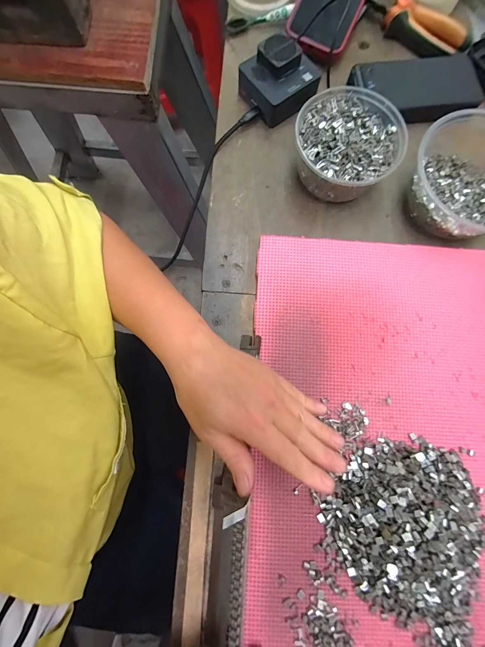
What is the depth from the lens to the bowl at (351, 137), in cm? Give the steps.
Edge pixels: (345, 85), (345, 202)
Physical size across the line of sight ≈ 13.2 cm
Size in the image = 202 - 85 = 117 px
Focal length ≈ 280 px
Distance = focal length · physical size / size in the image = 280 · 13.2 / 117 = 31.6 cm
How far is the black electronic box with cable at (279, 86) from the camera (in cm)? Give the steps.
Edge pixels: (242, 99), (299, 46)
Physical size across the line of sight ≈ 9.6 cm
Size in the image = √((299 - 242)² + (99 - 46)²) = 78 px
Distance = focal length · physical size / size in the image = 280 · 9.6 / 78 = 34.5 cm
